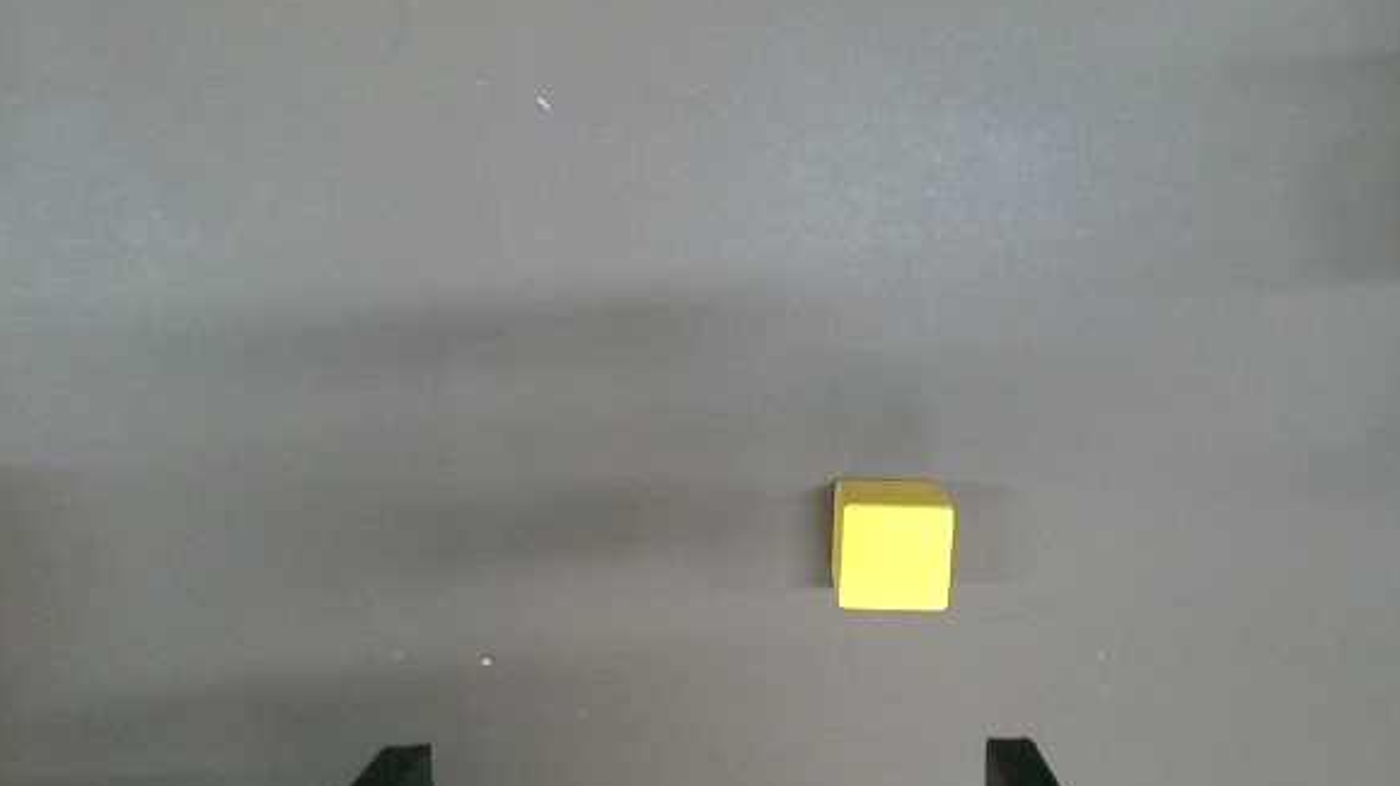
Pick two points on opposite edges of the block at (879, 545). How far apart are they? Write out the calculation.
True size ≈ 5.5 cm
Endpoints: (830, 545), (953, 545)
Size in the image = 953 - 830 = 123 px
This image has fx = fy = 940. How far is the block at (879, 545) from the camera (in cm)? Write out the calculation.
Distance from the camera = focal length · true size / size in the image = 940 · 5.5 / 123 = 42.0 cm
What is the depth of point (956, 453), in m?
0.457
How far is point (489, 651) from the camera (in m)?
0.473
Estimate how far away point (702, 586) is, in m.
0.468
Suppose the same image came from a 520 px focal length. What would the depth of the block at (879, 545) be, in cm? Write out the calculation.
Distance from the camera = focal length · true size / size in the image = 520 · 5.5 / 123 = 23.3 cm
